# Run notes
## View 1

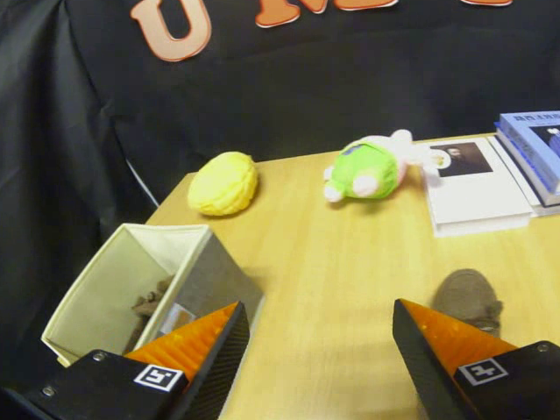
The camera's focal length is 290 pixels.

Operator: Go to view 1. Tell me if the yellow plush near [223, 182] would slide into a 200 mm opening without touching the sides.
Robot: yes
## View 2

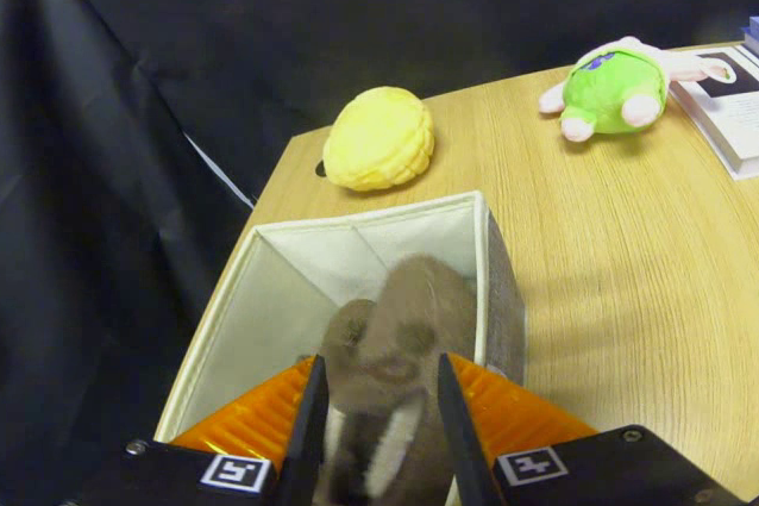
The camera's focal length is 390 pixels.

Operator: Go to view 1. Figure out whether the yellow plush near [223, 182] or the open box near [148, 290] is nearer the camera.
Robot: the open box
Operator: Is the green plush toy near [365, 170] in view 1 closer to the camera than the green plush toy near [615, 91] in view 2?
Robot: no
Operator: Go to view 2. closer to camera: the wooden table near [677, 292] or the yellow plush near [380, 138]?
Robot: the wooden table
